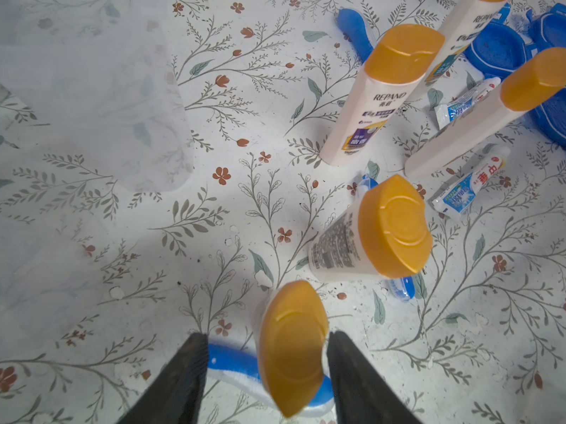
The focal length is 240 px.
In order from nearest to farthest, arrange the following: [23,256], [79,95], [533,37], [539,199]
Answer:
[79,95], [23,256], [539,199], [533,37]

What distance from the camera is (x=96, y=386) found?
164mm

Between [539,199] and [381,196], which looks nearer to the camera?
[381,196]

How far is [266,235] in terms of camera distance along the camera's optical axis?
20.8cm

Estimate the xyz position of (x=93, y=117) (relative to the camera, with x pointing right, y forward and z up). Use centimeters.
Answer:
(-9.3, 11.3, 4.4)

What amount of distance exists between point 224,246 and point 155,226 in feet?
0.198

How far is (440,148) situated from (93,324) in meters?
0.307

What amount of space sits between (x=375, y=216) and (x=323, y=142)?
0.514ft

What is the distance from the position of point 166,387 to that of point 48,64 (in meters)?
0.115

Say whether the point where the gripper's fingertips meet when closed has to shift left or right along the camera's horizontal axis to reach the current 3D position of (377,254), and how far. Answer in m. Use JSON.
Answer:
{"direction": "right", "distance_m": 0.044}

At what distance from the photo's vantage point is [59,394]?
160 millimetres

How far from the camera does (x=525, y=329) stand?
213 millimetres

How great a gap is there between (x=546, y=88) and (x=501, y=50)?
24.5 cm

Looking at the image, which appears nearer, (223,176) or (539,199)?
(223,176)

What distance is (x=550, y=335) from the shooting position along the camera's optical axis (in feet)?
0.701

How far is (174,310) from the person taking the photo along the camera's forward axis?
18.3 cm

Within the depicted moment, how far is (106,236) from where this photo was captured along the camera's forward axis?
0.191 m

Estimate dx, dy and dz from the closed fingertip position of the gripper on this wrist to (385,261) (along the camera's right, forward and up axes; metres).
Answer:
(0.047, 0.007, 0.030)

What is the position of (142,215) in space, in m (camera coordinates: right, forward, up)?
(-0.121, 0.200, -0.002)

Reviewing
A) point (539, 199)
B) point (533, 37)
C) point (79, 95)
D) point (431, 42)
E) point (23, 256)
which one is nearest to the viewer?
point (79, 95)

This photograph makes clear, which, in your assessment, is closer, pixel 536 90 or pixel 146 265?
pixel 536 90

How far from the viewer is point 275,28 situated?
0.909 feet

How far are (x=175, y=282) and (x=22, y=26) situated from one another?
0.159 metres

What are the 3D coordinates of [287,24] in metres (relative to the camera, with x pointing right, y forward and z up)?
(0.005, 0.281, 0.210)

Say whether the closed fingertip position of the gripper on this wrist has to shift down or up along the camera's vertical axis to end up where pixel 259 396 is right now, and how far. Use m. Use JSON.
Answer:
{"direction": "down", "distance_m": 0.073}

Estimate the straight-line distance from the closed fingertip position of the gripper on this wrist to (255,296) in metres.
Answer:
0.100

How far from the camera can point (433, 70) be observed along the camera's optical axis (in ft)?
0.777
